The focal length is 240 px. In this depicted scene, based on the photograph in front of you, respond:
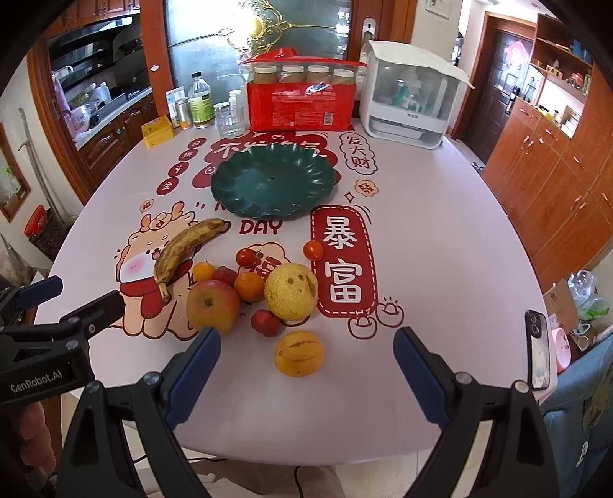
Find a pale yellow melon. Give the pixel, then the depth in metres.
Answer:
(291, 291), 0.242 metres

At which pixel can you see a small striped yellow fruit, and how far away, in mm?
[299, 353], 222 mm

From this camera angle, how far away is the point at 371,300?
31.3 centimetres

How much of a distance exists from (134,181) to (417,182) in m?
0.703

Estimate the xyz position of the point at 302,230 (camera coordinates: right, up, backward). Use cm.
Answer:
(-0.9, 5.3, -37.6)

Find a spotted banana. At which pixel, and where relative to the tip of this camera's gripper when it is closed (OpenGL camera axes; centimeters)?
(181,249), offset (-19.0, 5.7, -18.5)

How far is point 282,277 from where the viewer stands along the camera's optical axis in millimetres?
248

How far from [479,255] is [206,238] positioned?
1.633 feet

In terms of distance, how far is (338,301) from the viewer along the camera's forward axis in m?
0.310

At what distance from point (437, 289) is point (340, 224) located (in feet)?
0.633

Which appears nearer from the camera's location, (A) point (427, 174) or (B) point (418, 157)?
(A) point (427, 174)

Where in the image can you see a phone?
(538,349)

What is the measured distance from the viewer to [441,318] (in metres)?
0.300

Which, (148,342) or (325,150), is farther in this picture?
(325,150)

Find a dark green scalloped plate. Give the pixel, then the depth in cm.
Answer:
(274, 182), 43.1 cm

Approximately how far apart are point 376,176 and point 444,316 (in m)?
0.324

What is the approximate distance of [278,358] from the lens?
23.1 cm

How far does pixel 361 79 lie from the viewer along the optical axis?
1.618 ft

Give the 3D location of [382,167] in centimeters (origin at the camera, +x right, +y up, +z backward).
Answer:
(17.6, 22.4, -49.6)

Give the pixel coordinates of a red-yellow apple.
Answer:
[213, 305]

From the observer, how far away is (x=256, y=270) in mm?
331

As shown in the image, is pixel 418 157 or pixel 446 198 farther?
pixel 418 157

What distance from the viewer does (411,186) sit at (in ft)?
1.520
